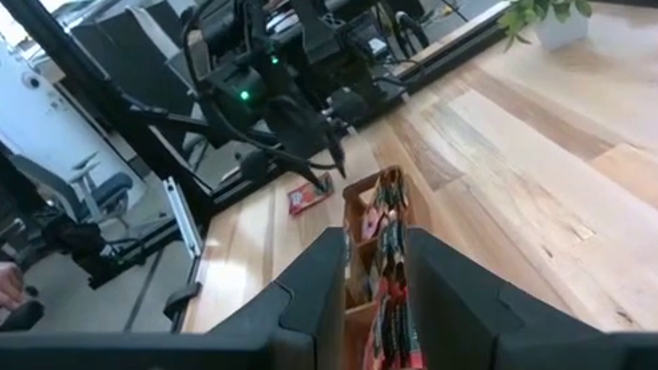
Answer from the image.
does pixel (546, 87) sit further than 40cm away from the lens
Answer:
Yes.
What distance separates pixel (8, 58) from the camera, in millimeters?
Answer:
3442mm from the camera.
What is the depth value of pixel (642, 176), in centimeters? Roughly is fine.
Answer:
Pixel (642, 176) sits about 35cm away.
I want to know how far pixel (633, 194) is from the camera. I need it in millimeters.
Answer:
The depth is 343mm.
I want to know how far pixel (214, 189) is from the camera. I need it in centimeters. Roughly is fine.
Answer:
85cm, roughly.
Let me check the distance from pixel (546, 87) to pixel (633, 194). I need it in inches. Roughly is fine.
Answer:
Best guess: 9in.
